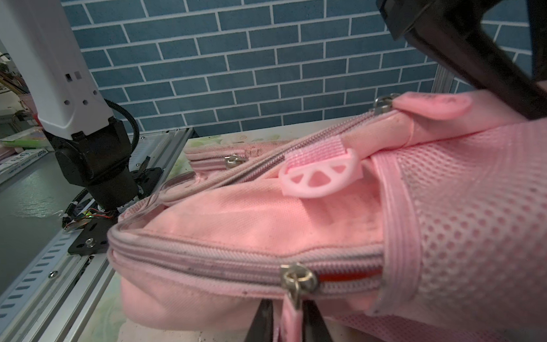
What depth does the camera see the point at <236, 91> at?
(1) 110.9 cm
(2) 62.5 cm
2

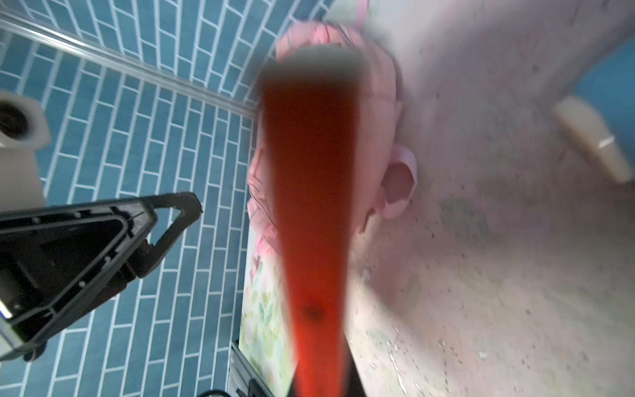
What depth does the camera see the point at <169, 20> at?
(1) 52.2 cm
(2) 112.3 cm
1

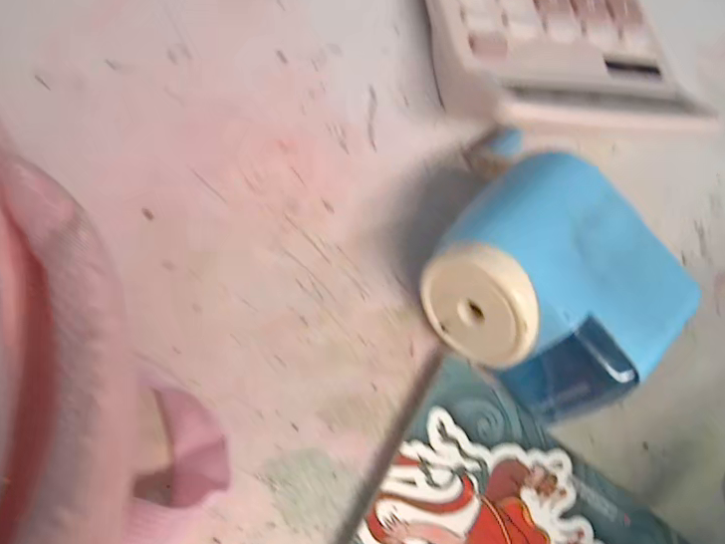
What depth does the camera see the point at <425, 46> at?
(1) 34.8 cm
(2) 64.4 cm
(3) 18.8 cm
1

